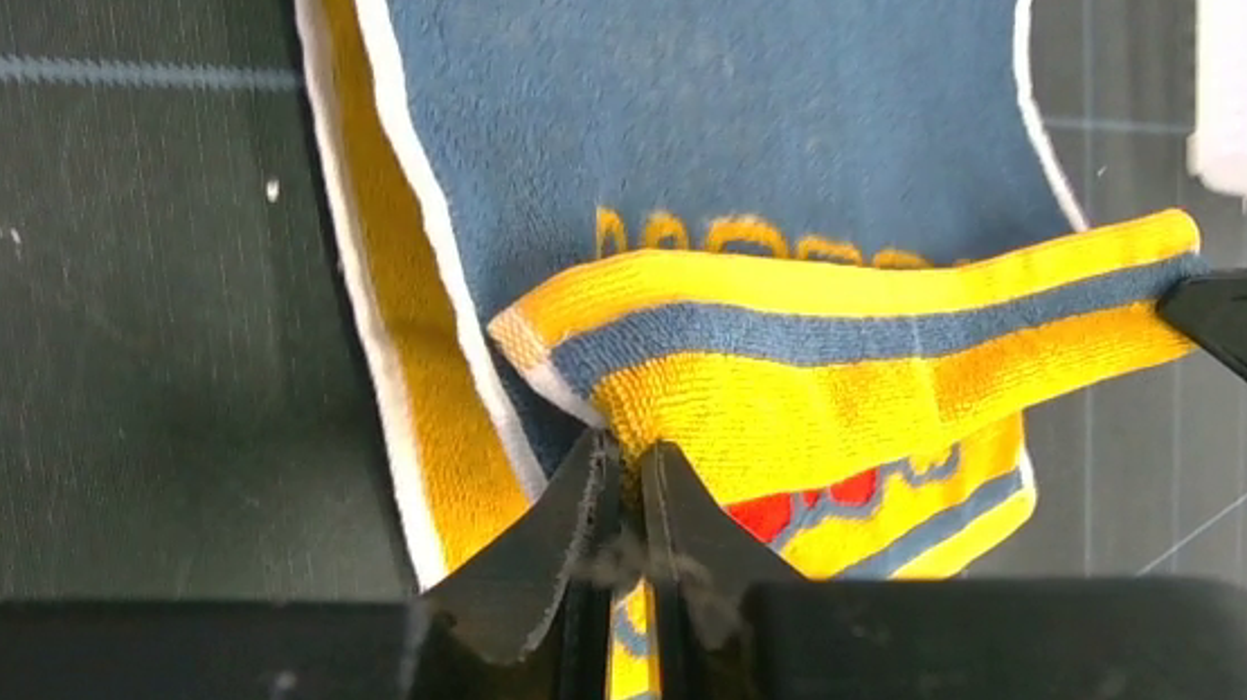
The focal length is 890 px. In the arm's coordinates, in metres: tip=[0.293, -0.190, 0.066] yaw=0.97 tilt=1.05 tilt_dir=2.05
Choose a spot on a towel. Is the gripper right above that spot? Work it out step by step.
Towel: pixel (732, 28)
Spot straight below the gripper: (628, 461)
Error right in the picture: about 0.069 m
Error up in the picture: about 0.101 m
Picture right, in the arm's axes = (cos(yaw), sin(yaw)) = (cos(0.97), sin(0.97)) = (0.565, 0.825)
Picture up, in the arm's axes = (-sin(yaw), cos(yaw)) = (-0.825, 0.565)
Move = error right * picture right + error up * picture up = 0.069 * (0.565, 0.825) + 0.101 * (-0.825, 0.565) = (-0.044, 0.114) m
New position = tip + move = (0.293, -0.190) + (-0.044, 0.114) = (0.249, -0.076) m
Distance to move = sqrt((-0.044)^2 + 0.114^2) = 0.122 m
Lined up (within 0.02 m)? 0.122 >= 0.02, so no
